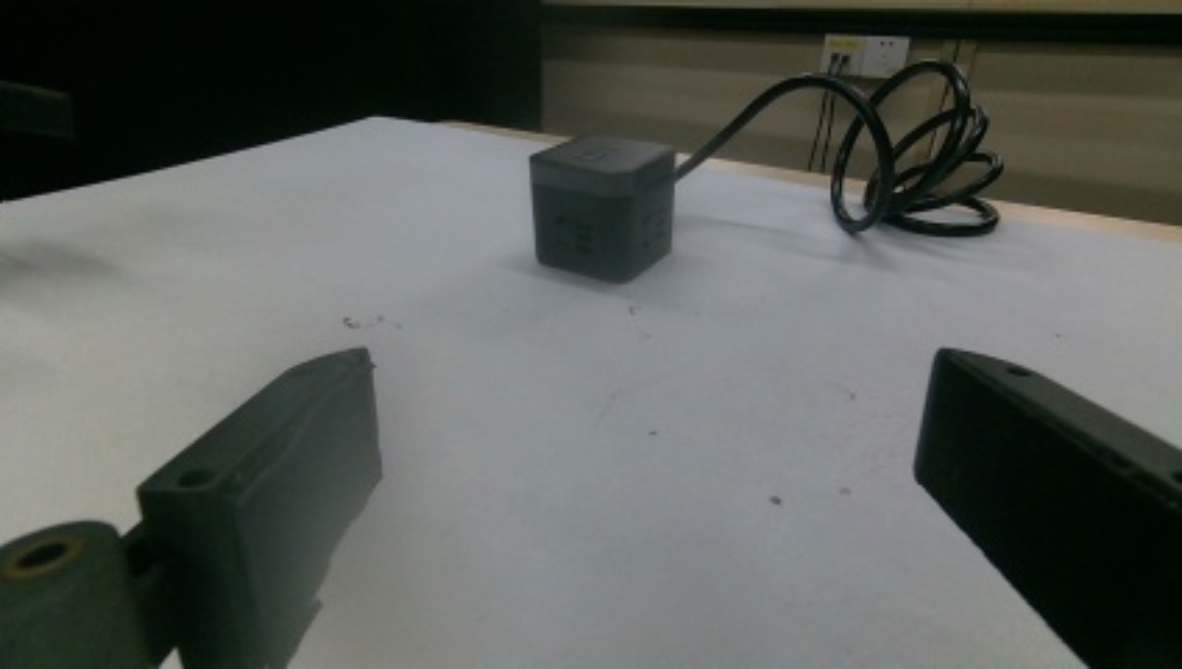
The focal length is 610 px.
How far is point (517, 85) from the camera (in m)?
1.202
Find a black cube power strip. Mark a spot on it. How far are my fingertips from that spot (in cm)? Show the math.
Where the fingertips would meet: at (638, 369), depth ≈ 11.2 cm
Black cube power strip: at (600, 177), depth ≈ 28.1 cm
Forward = object depth − fingertip depth = 28.1 − 11.2 = 16.9 cm
Right of the fingertips ≈ -0.4 cm
Down from the fingertips ≈ -7.9 cm
Distance = √(forward² + right² + down²) = √(16.9² + (-0.4)² + (-7.9)²) = 18.7 cm
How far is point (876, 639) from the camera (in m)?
0.144
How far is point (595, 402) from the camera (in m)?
0.225
